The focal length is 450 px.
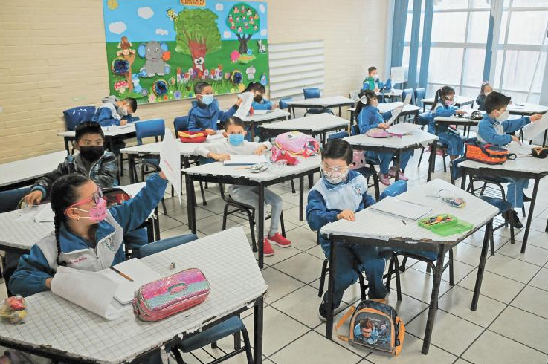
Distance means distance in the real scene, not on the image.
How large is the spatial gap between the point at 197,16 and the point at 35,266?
6027 millimetres

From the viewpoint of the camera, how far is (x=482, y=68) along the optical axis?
30.2 ft

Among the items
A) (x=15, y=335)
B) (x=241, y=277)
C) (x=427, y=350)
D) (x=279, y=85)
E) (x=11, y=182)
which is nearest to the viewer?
(x=15, y=335)

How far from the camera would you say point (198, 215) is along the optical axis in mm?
4872

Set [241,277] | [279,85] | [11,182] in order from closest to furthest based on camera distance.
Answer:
[241,277]
[11,182]
[279,85]

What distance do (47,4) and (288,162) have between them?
158 inches

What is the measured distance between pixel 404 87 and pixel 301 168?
24.7 ft

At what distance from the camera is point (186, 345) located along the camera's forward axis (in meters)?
1.98

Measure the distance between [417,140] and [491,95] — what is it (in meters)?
0.87

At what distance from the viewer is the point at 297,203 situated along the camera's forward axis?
524 centimetres

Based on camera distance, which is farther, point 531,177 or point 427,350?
point 531,177

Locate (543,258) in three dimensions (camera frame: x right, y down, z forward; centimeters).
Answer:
(232, 66, 384)

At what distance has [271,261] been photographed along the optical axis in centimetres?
385

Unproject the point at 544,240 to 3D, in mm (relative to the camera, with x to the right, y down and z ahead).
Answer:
(2548, 550, 4197)

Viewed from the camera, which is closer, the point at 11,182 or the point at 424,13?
the point at 11,182

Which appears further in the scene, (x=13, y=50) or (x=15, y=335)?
(x=13, y=50)

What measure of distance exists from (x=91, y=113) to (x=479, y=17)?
7.63 metres

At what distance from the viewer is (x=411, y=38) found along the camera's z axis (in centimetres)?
991

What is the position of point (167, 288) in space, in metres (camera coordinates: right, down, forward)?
(-0.42, 0.42, 1.78)

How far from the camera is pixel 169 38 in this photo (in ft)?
22.7

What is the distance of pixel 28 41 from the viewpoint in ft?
18.4

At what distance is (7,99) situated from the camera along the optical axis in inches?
218

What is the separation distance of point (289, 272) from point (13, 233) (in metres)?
1.99
